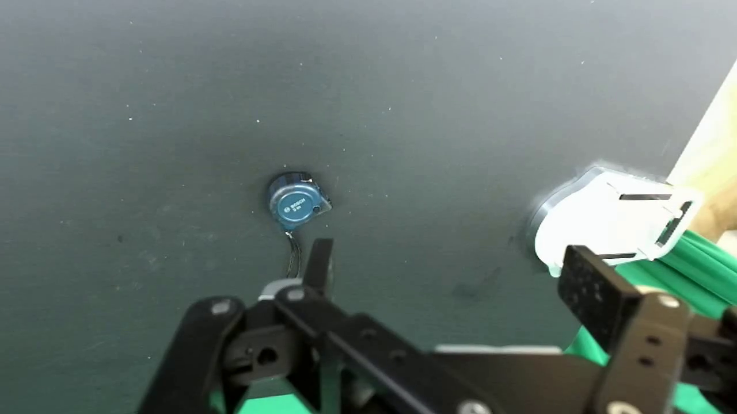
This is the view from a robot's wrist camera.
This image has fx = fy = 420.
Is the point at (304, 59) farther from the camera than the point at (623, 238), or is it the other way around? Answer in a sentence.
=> It would be the point at (623, 238).
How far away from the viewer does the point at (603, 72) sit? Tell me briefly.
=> 518 mm from the camera.
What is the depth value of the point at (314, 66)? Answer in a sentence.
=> The point at (314, 66) sits about 431 mm away.
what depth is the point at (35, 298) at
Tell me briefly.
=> About 498 mm.
